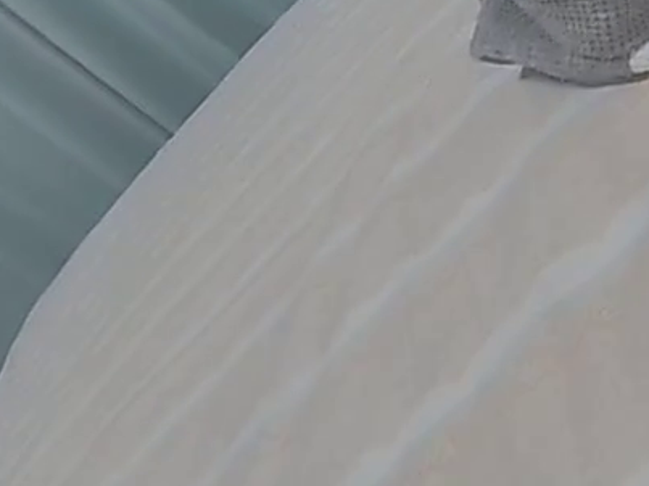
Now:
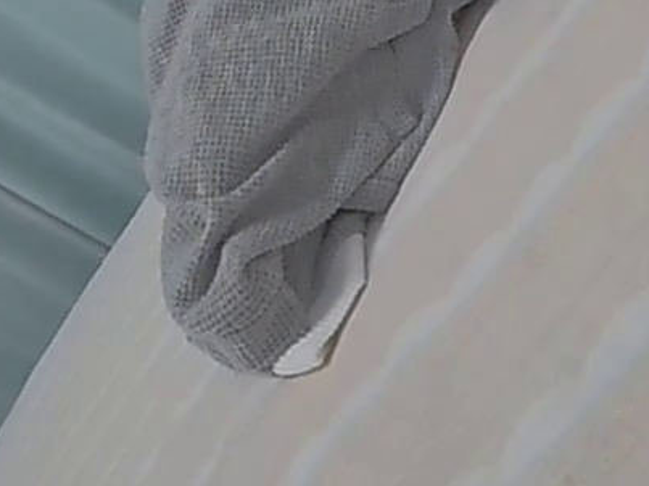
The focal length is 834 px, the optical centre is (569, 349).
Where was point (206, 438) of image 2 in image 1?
[469, 175]
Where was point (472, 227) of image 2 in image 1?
out of view
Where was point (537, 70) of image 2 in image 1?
out of view
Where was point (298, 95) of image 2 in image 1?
out of view
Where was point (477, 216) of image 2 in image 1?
out of view
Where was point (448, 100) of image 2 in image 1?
out of view
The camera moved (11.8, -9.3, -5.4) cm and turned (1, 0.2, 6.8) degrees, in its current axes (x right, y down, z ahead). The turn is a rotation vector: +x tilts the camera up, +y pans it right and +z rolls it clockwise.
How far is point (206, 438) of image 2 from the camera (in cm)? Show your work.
Match in image 1: (469, 175)
Lens distortion: too large to triangulate
Depth by eye ≈ 35.3 cm
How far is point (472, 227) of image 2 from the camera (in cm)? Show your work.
Match in image 1: out of view, so can't triangulate
Depth by eye ≈ 25.8 cm
